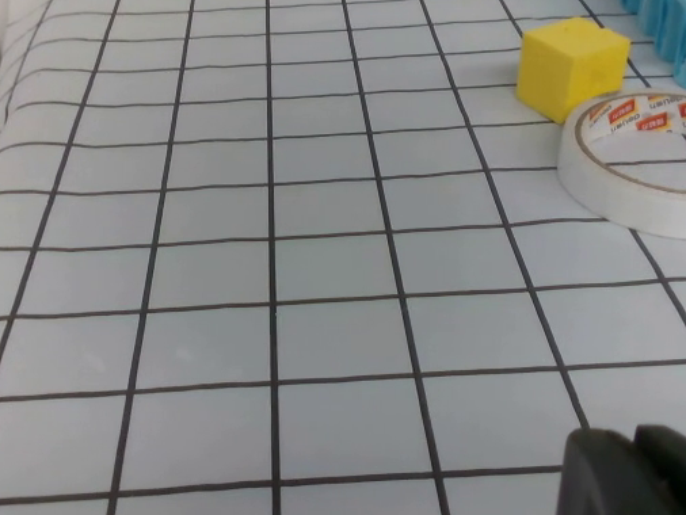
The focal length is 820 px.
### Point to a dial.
not in frame

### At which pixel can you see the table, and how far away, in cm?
(212, 283), 33.2 cm

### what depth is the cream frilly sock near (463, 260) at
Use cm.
not found

